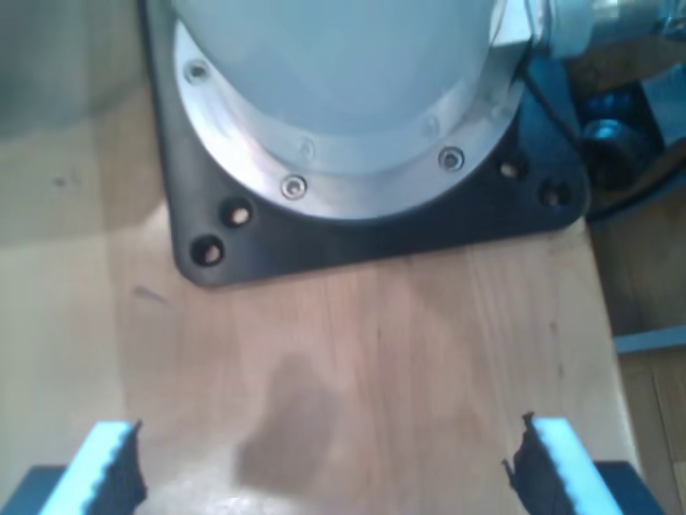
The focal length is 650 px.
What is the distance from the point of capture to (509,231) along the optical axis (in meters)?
0.227

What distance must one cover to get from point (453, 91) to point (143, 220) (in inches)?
5.25

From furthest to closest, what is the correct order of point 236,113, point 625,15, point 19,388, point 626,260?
point 626,260 → point 19,388 → point 236,113 → point 625,15

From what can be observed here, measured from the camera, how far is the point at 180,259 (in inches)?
9.11

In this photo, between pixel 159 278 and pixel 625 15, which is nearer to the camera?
pixel 625 15

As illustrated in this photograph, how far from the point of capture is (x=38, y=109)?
9.80 inches

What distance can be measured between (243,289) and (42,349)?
0.075m

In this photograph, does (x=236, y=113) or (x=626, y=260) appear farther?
(x=626, y=260)

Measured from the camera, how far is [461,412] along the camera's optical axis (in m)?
0.225

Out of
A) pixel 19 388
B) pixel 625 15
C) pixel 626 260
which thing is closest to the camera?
pixel 625 15

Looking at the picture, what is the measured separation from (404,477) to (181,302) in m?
0.099

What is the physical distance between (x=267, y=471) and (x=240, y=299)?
0.196 ft

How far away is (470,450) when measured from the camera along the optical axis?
223 mm

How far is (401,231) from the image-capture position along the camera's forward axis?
0.715 feet

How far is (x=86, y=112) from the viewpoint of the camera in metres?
0.248

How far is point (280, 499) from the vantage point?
223 millimetres

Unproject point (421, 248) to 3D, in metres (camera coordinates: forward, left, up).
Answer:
(0.228, -0.027, 0.005)

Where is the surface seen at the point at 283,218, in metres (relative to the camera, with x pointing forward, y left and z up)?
(0.231, 0.022, 0.016)

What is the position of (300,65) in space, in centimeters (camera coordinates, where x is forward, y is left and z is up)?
(13.3, 0.9, 4.0)

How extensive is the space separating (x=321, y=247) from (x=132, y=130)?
0.085 m

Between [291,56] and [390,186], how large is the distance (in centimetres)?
8.4

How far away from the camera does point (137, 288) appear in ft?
0.776
